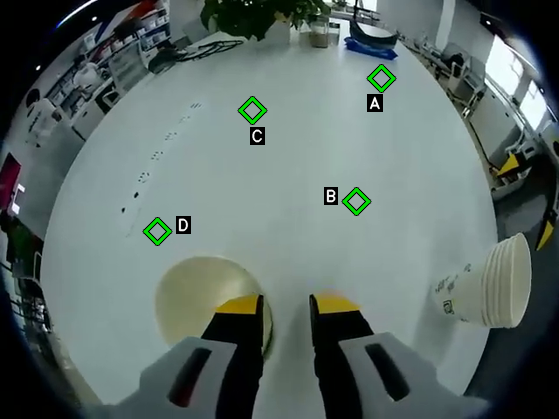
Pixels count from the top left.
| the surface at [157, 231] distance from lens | 187 mm |
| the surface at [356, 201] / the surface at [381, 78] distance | 371 mm |
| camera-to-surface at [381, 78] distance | 317 mm |
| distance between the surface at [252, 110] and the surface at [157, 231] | 226 mm |
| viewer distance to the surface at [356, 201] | 189 mm |
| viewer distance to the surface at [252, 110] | 263 mm |
